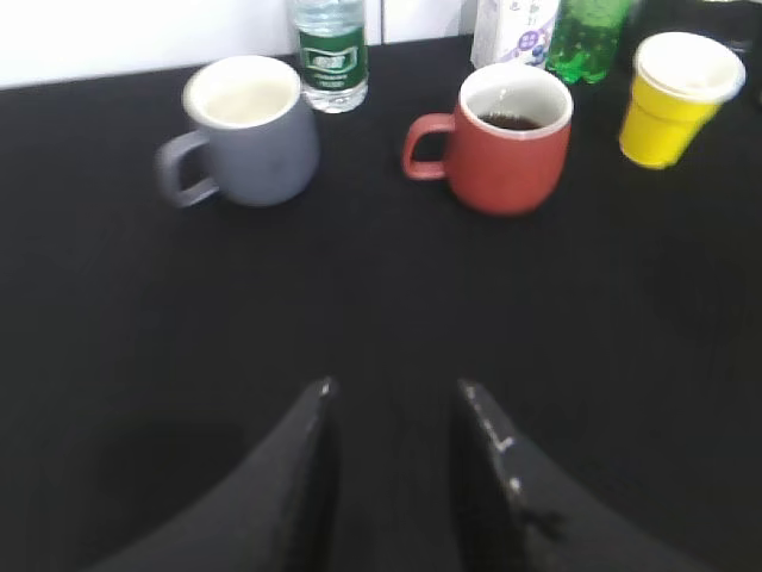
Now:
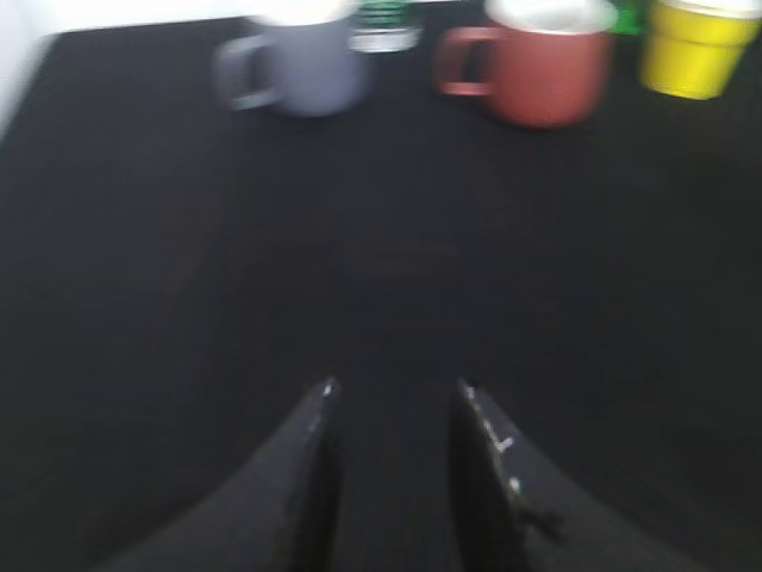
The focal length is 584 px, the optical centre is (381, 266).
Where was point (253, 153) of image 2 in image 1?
[200, 256]
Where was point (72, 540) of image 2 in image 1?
out of view
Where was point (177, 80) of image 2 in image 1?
[113, 158]
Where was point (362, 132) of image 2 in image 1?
[318, 225]
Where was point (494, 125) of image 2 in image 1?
[458, 212]
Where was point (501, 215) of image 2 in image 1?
[467, 331]
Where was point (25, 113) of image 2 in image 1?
out of view
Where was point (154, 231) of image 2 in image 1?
[95, 369]
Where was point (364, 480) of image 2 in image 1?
out of view
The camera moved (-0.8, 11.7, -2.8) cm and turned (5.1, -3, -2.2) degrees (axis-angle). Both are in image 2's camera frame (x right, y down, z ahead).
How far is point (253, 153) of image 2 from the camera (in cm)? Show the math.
Same point in image 1: (200, 256)
Lens distortion: small
Without the rotation = (200, 256) rotated by (-5.1, 3, 2.2) degrees = (232, 302)
Disparity in y = 302 - 153 = 149 px
Pixels from centre = 302 - 266 = 36 px
Depth = (focal length * move down - pixels from centre * move ahead) / disparity = (584 * 11.7 - 36 * (-2.8)) / 149 = (6832.8 - (-100.8)) / 149 = 6933.6 / 149 = 46.5 cm
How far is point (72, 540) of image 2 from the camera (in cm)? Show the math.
Same point in image 1: out of view, so can't triangulate
Estimated depth ≈ 27.3 cm
